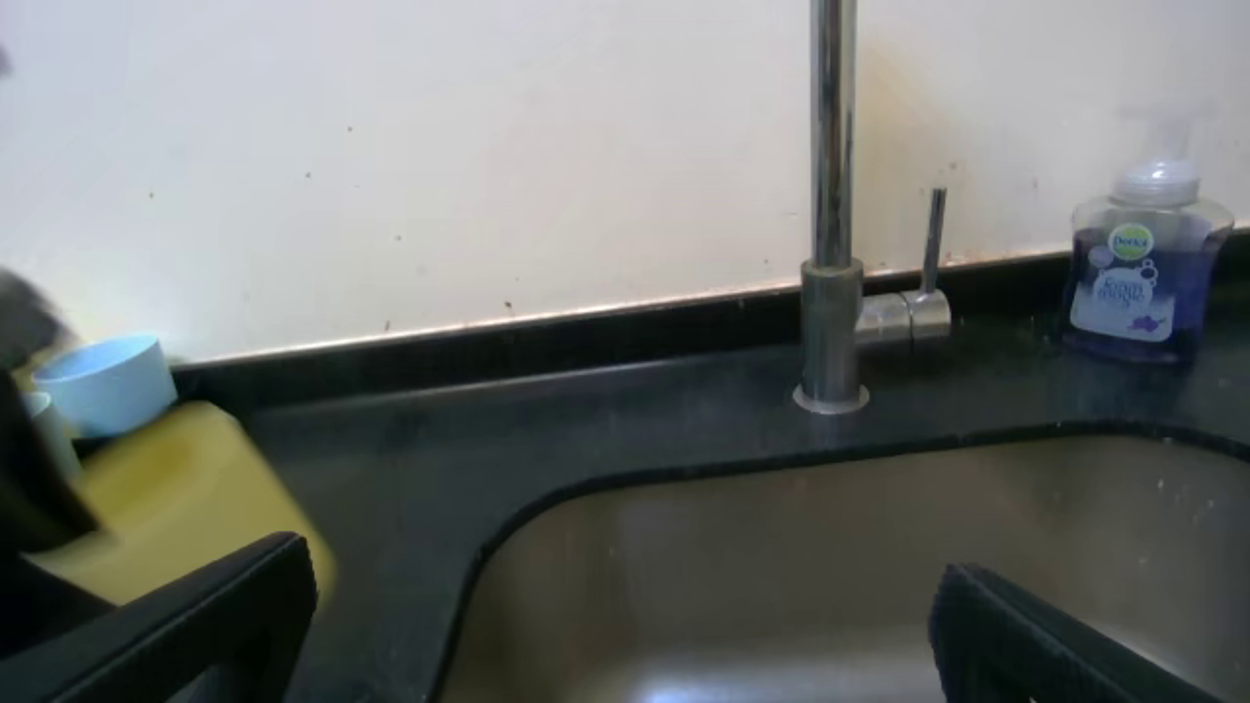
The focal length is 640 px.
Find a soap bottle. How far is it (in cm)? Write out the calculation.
Position in the image: (1153, 231)
Endpoints: (1113, 357), (1180, 124)
Span in pixels = √((1180 − 1113)² + (357 − 124)²) = 242 px
True span ≈ 15.9 cm
Distance from the camera = focal length × true span / span in pixels = 640 × 15.9 / 242 = 42.0 cm
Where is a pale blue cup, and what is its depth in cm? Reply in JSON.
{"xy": [106, 381], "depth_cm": 45.1}
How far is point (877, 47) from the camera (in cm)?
43.6
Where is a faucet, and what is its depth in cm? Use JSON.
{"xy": [852, 321], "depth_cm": 39.4}
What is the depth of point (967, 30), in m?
0.432
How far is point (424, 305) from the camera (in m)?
0.517
